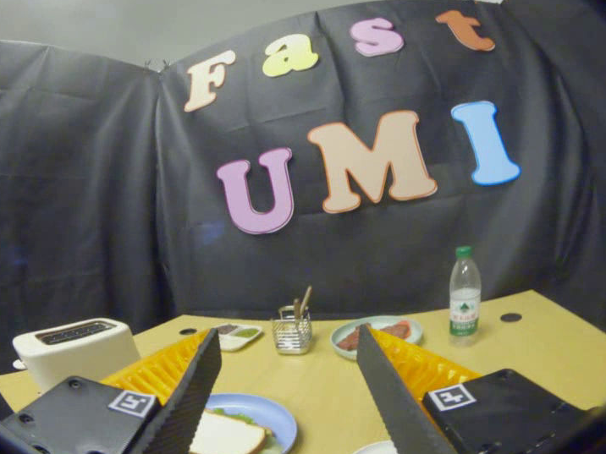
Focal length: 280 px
**Question:** Can you tell if the counter at (328, 400) is more than 27 inches away from the camera? Write 1 for yes and 0 for no.
**Answer:** 0

**Question:** Find the depth of the small dish at (238, 336). (Unit: inches) Leave out the unit.
**Answer:** 27.9

**Question:** Which sits in front relative to the camera, point (131, 235) or point (411, 196)?
**Answer:** point (411, 196)

**Question:** Distance from camera to point (436, 269): does it exceed 10 inches? Write 1 for yes and 0 for no.
**Answer:** 1

**Question:** does point (433, 342) sit closer to the lens than point (388, 153) does
Write 1 for yes and 0 for no.
**Answer:** 1

**Question:** what depth is point (130, 138) at
(Unit: inches) Leave out the unit.
**Answer:** 42.7

**Question:** What's the distance to point (173, 220) from the camera position in inches? Leave out the unit.
**Answer:** 45.5

**Question:** Estimate the real-world distance between the small dish at (238, 336) and the counter at (328, 400). (Unit: inches) Leave out the unit.
**Answer:** 15.6

